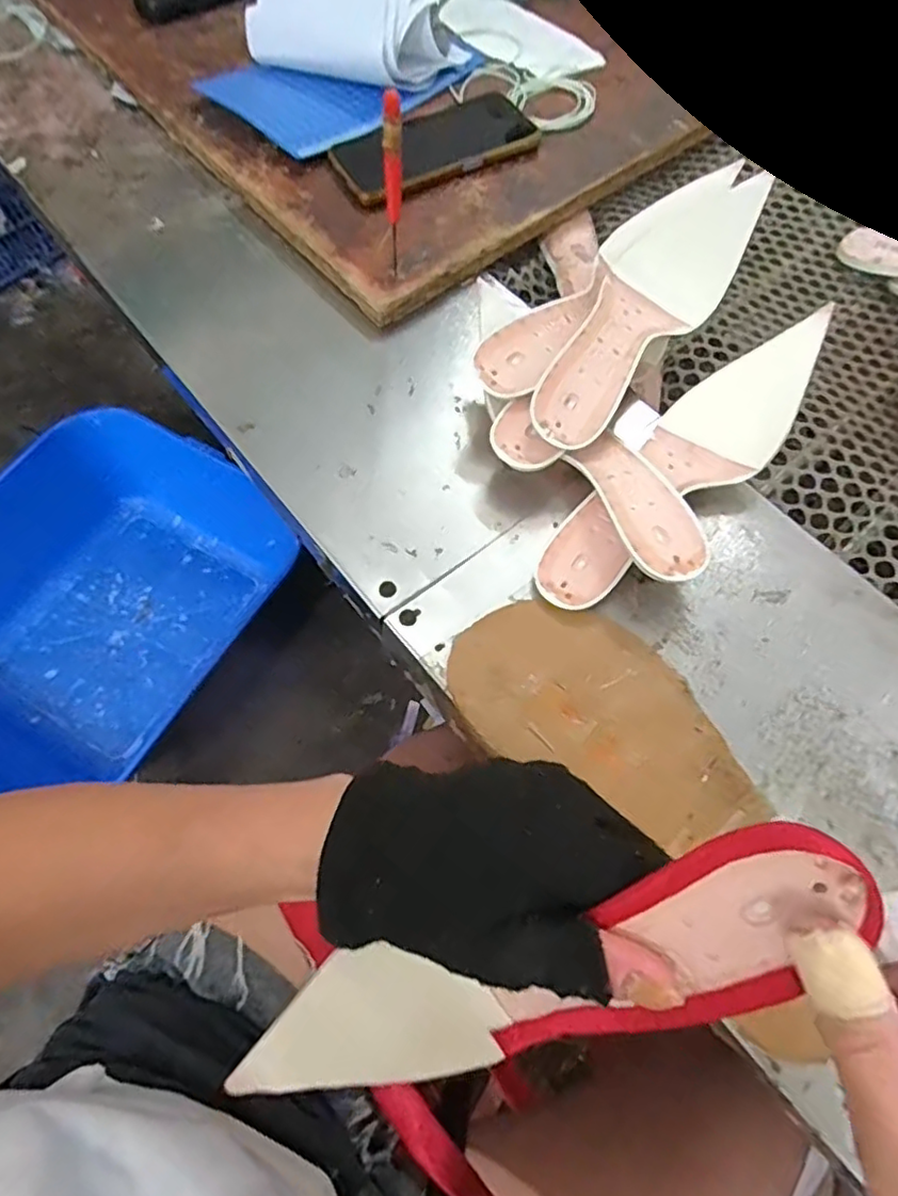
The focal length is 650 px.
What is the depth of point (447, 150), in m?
0.518
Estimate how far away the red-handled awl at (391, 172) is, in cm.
41.6
